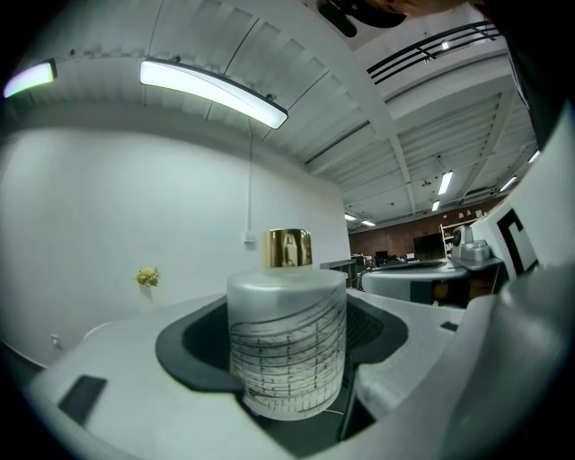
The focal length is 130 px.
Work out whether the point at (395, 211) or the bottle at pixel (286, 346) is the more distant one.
point at (395, 211)
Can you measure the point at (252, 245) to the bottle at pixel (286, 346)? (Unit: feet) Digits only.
3.9
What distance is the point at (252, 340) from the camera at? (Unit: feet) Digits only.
0.2
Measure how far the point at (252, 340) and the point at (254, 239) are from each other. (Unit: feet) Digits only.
3.9
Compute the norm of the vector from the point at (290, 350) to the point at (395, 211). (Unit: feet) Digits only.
18.6
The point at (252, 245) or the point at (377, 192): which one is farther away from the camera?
point at (377, 192)
